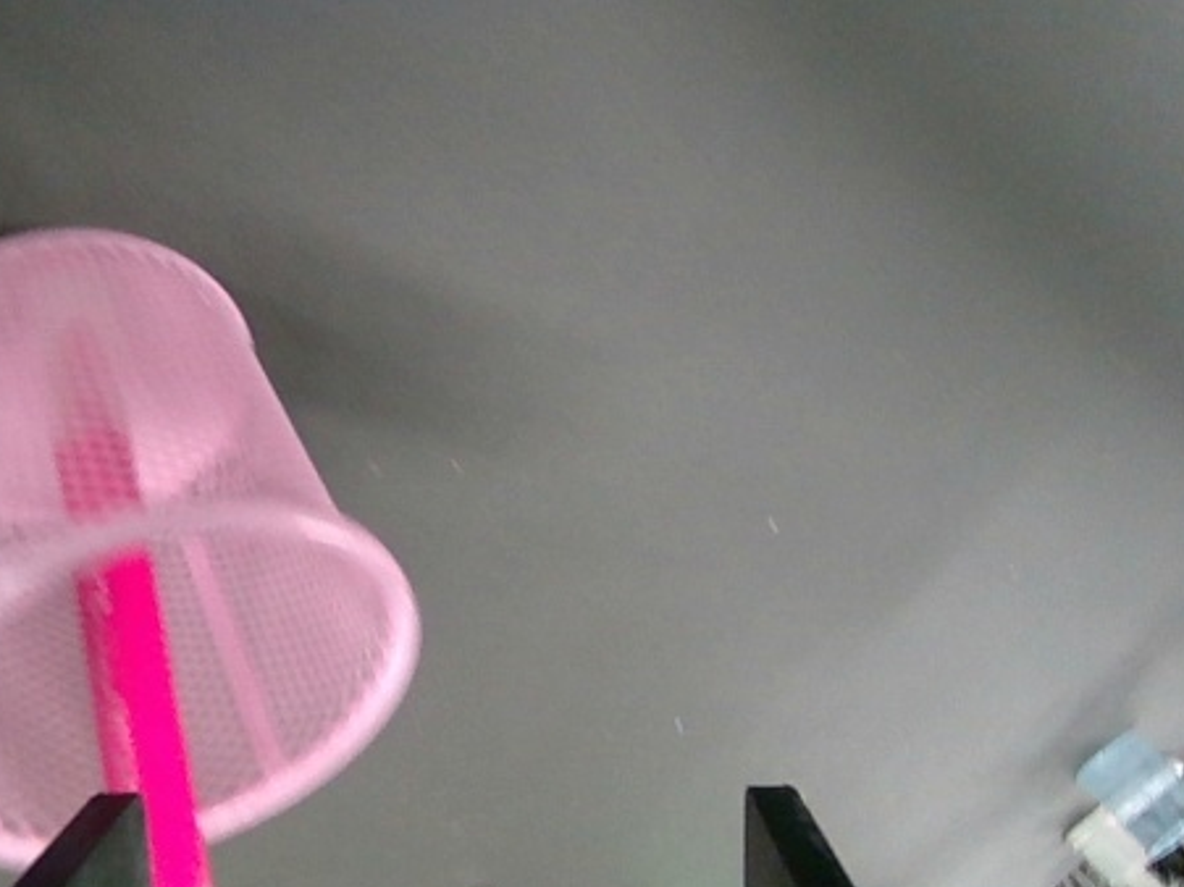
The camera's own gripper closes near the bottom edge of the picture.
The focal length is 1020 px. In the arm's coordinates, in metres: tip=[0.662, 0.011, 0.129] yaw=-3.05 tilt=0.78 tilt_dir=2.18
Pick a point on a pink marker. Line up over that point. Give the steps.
Pink marker: pixel (135, 709)
Where the gripper would land: (318, 582)
Offset right in the image ~ -0.040 m
Offset up in the image ~ -0.001 m
Image right, in the arm's axes = (cos(yaw), sin(yaw)) = (cos(-3.05), sin(-3.05)) = (-0.996, -0.091)
Image up, in the arm's axes = (-sin(yaw), cos(yaw)) = (0.091, -0.996)
Move = offset right * image right + offset up * image up = -0.040 * (-0.996, -0.091) + (-0.001) * (0.091, -0.996) = (0.040, 0.005) m
Goal = tip + move = (0.662, 0.011) + (0.040, 0.005) = (0.702, 0.016) m
Distance to move = sqrt(0.040**2 + 0.005**2) = 0.040 m
Lined up before moving (within 0.02 m)? 0.040 >= 0.02, so no
